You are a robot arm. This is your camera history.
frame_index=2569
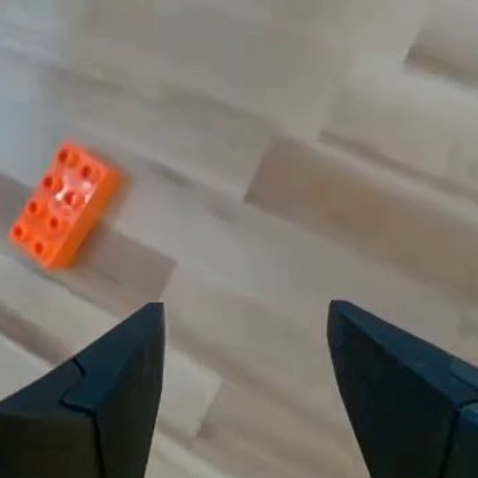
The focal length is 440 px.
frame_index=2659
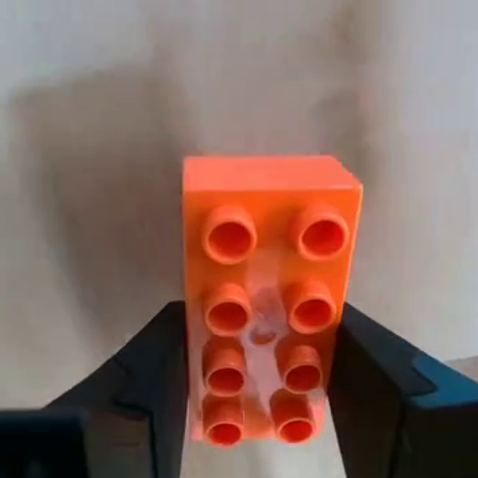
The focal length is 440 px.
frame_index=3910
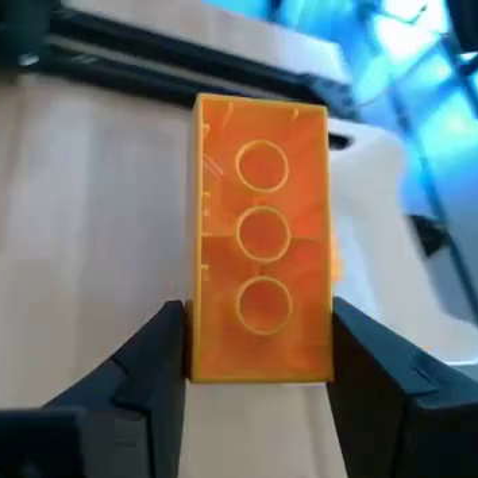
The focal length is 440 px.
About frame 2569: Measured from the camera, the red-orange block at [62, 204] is 23.0 cm away.
